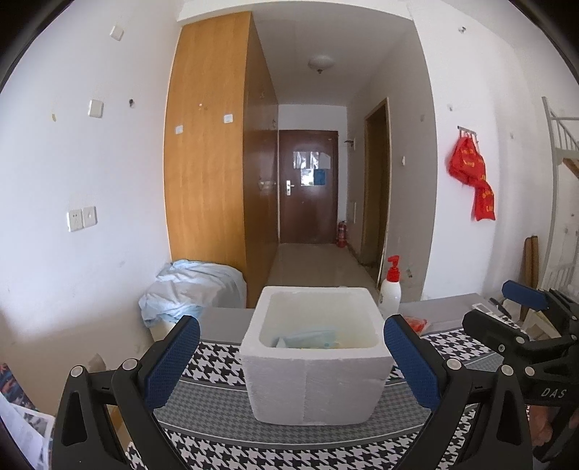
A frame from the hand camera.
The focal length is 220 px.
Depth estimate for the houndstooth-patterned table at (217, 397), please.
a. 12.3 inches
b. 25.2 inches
a
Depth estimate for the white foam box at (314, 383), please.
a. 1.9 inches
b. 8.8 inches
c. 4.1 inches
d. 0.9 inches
b
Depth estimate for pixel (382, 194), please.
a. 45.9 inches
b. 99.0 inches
b
